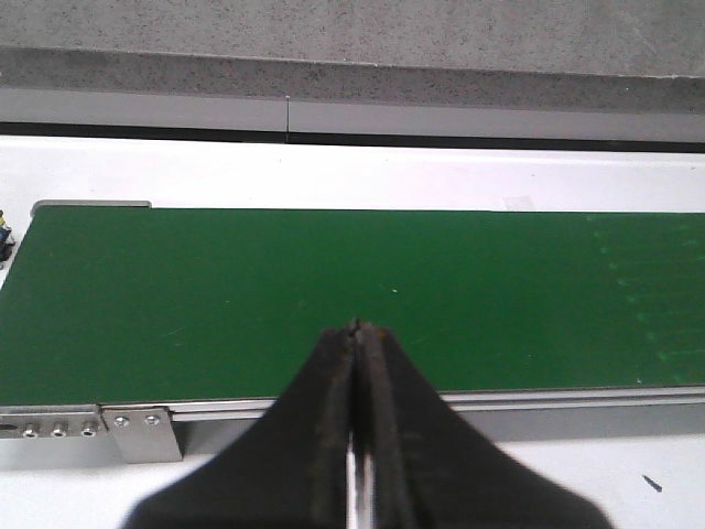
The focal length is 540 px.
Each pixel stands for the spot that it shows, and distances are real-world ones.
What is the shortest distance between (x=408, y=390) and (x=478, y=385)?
241mm

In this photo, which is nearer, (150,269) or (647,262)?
(150,269)

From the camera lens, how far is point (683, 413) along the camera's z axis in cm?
38.5

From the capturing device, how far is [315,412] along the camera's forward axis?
8.0 cm

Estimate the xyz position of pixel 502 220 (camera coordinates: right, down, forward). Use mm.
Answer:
(112, -14, 407)

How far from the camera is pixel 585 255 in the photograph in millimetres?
389

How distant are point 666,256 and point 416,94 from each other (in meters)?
0.257

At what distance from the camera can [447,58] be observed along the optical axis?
51.0cm

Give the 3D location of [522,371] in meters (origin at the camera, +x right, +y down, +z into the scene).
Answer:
(0.100, 0.078, 0.321)

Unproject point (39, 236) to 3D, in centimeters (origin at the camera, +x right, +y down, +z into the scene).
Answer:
(-20.7, -0.2, 35.9)

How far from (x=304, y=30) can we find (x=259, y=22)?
0.044m

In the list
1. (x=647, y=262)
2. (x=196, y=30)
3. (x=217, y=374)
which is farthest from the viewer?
(x=196, y=30)

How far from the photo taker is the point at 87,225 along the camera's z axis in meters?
0.369

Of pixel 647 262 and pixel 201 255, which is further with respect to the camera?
pixel 647 262

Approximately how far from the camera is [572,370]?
32.4cm

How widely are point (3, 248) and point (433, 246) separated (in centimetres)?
33.1

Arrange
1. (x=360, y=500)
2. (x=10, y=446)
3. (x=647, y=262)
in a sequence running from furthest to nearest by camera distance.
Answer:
1. (x=647, y=262)
2. (x=10, y=446)
3. (x=360, y=500)

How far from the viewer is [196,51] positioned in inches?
18.86

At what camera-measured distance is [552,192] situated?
1.771 feet

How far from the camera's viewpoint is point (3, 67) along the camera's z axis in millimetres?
472

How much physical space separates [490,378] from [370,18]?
0.391 meters

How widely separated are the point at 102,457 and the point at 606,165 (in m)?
0.530

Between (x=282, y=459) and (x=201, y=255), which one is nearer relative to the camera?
(x=282, y=459)
